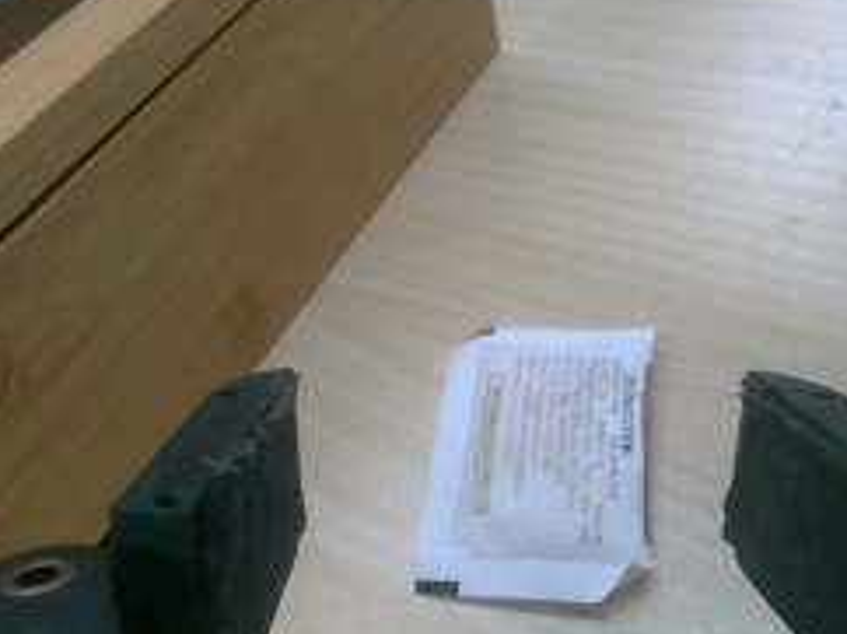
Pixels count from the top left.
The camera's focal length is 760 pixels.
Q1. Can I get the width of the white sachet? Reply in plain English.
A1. Something like 48mm.

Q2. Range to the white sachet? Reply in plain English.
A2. 167mm, roughly.

